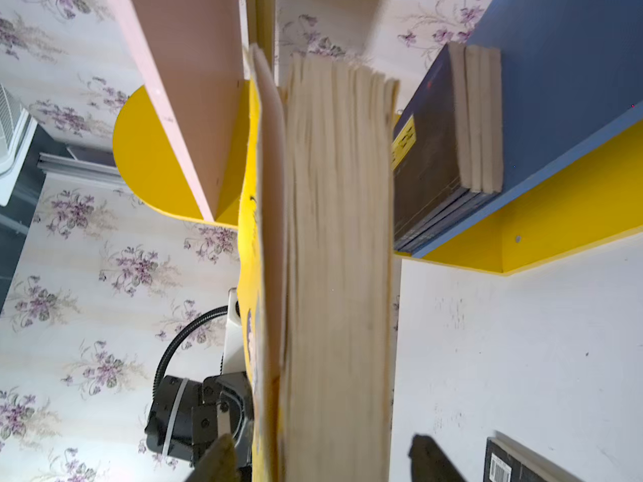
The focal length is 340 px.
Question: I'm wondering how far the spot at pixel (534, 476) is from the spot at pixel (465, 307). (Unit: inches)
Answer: 9.9 in.

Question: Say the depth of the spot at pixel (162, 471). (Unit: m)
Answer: 0.743 m.

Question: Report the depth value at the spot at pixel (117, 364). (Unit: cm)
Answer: 78.9 cm.

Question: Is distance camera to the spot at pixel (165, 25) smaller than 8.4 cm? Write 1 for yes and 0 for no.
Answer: 0

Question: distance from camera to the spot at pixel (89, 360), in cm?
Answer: 78.1 cm.

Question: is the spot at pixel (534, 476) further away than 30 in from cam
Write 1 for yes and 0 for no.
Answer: 0

